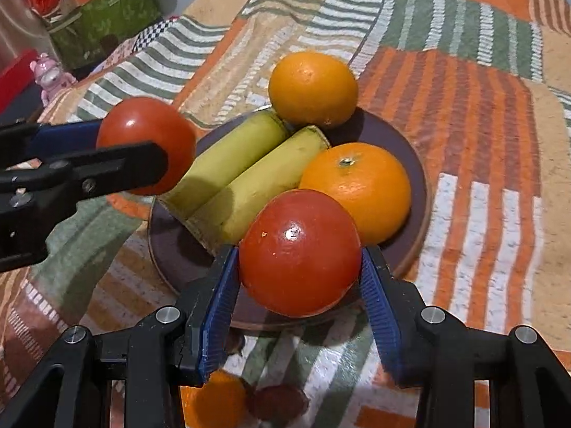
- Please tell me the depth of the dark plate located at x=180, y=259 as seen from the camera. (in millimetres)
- 194 millimetres
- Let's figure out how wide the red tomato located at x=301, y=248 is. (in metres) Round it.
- 0.04 metres
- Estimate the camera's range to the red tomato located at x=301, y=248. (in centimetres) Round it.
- 10 centimetres
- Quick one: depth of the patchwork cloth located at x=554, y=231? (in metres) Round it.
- 0.16 metres
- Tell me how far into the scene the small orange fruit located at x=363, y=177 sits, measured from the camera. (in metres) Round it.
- 0.17 metres
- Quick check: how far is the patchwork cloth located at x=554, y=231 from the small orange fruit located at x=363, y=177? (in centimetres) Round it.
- 14 centimetres
